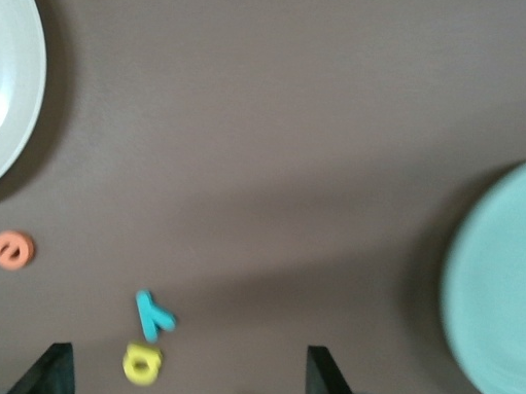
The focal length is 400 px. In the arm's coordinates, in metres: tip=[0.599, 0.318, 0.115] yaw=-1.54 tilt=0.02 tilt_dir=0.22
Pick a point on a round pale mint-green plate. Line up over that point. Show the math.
Round pale mint-green plate: pixel (495, 271)
Going straight down, the gripper lands at: (203, 277)
Gap right in the image: about 0.208 m
Gap up in the image: about 0.002 m
Image right, in the arm's axes = (cos(yaw), sin(yaw)) = (cos(-1.54), sin(-1.54)) = (0.031, -1.000)
Image up, in the arm's axes = (-sin(yaw), cos(yaw)) = (1.000, 0.031)
Move = gap right * image right + gap up * image up = 0.208 * (0.031, -1.000) + 0.002 * (1.000, 0.031) = (0.008, -0.208) m
Goal = tip + move = (0.599, 0.318) + (0.008, -0.208) = (0.607, 0.110) m
Distance to move = sqrt(0.008^2 + (-0.208)^2) = 0.208 m
Lined up before the move (within 0.02 m)? 0.208 >= 0.02, so no
